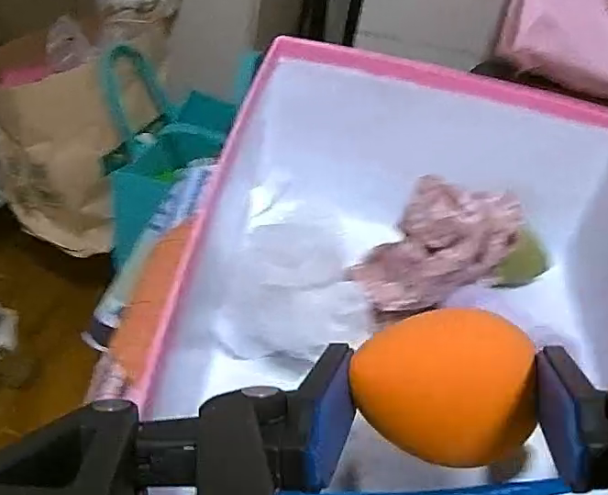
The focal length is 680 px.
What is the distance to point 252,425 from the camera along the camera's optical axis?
9.9cm

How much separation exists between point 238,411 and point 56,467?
1.18 inches

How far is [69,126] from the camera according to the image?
958 mm

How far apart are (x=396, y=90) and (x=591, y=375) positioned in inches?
7.26

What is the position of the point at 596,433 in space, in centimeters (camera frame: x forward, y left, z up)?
(9.8, -4.5, -3.0)

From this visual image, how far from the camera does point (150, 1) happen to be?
1105mm

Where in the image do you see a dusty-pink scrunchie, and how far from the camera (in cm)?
(451, 237), 28.8 cm

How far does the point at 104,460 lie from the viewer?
87 millimetres

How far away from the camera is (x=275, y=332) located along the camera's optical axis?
29.1 centimetres

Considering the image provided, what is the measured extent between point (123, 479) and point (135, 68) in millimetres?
1025

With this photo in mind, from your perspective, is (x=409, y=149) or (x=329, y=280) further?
(x=409, y=149)

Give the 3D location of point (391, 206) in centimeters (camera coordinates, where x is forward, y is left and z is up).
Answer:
(39.9, -5.1, 2.4)

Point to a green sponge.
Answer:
[529, 260]

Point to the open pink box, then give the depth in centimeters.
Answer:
[286,67], 35.4 centimeters

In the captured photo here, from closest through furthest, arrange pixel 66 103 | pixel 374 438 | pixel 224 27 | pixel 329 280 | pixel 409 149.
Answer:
pixel 374 438 → pixel 329 280 → pixel 409 149 → pixel 66 103 → pixel 224 27

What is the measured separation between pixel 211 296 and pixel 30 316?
0.990m

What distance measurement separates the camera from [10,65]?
99.4 centimetres

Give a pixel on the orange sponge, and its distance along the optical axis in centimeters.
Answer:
[447, 384], 13.2 centimeters

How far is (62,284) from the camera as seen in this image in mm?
1226

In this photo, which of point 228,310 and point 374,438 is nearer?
point 374,438

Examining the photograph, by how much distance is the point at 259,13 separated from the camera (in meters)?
1.182
